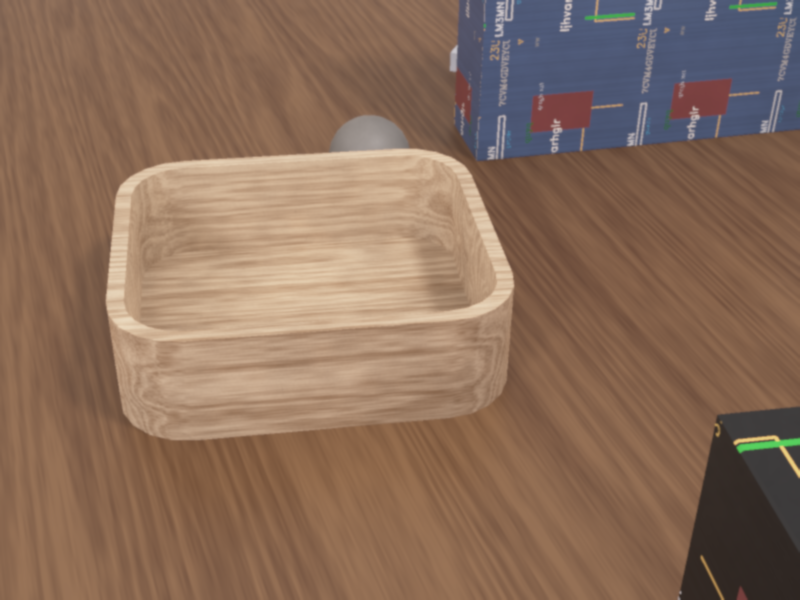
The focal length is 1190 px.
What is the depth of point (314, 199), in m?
0.68
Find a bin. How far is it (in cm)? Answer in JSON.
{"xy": [305, 270], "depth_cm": 67.0}
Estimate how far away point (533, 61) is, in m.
0.76
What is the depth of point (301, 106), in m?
0.85
